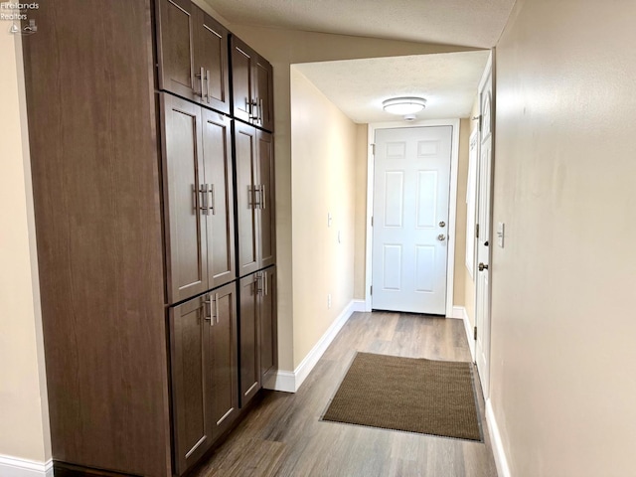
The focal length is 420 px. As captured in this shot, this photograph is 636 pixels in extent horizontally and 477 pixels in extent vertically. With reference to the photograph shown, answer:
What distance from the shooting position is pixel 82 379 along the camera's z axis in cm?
181

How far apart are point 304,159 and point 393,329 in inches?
83.4

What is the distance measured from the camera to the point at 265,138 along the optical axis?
8.57ft

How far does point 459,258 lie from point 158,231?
3579 millimetres

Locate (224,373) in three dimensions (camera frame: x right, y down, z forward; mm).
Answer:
(-481, 690, 2146)

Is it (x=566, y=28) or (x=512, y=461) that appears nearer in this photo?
(x=566, y=28)

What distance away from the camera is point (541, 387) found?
52.4 inches

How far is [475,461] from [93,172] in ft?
7.34

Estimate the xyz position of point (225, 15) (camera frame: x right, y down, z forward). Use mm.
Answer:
(-570, -1370, 2570)

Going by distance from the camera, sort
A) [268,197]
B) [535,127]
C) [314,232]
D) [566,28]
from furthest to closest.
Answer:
[314,232], [268,197], [535,127], [566,28]

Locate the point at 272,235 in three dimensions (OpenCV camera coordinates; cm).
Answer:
(-30, -2, 275)

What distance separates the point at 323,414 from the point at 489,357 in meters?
1.07

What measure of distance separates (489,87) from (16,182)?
2.58 meters

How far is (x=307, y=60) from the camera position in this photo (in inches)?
105

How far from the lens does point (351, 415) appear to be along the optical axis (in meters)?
2.55

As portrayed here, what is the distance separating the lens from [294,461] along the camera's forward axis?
2.12 m

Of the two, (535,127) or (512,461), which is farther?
(512,461)

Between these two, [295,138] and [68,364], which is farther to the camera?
[295,138]

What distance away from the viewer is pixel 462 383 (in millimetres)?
3002

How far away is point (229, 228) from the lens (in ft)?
7.08

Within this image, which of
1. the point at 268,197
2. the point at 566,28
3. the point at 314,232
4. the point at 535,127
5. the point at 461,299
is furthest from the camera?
the point at 461,299

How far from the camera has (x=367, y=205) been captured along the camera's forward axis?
15.6 feet

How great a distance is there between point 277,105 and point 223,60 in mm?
656
